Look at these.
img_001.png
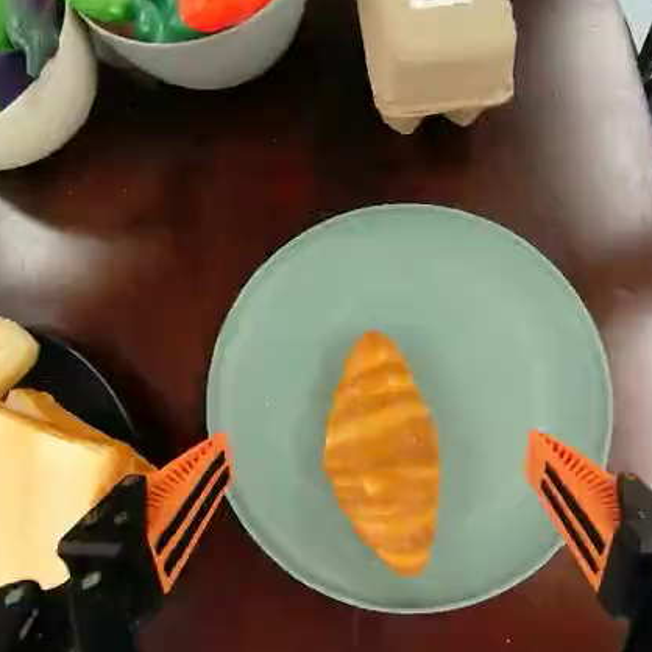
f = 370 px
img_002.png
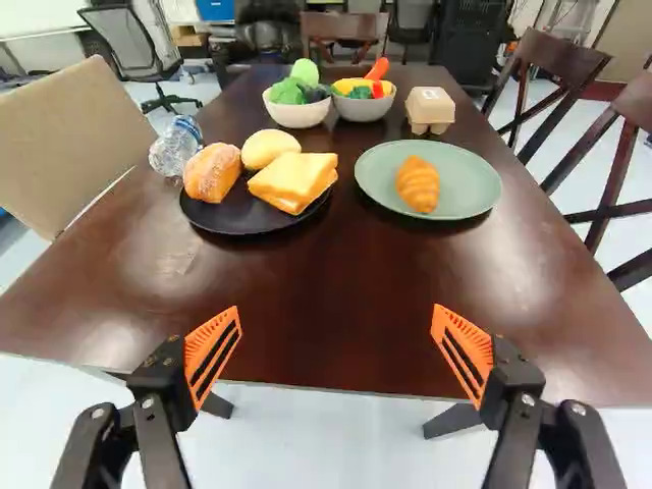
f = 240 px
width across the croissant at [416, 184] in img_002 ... 68mm
